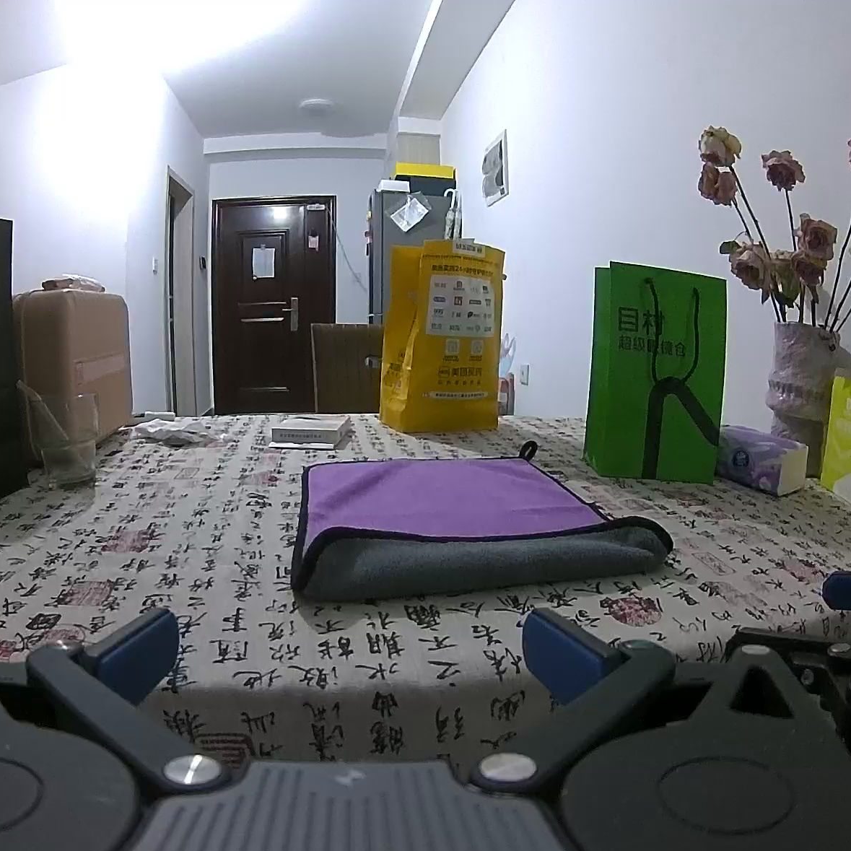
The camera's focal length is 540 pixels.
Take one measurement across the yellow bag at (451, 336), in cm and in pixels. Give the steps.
Real size ≈ 19.2 cm
Endpoints: (385, 335), (499, 338)
Size in the image = √((499 - 385)² + (338 - 335)²) = 114 px
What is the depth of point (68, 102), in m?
2.390
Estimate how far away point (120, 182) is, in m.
2.590
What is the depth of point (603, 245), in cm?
148.1
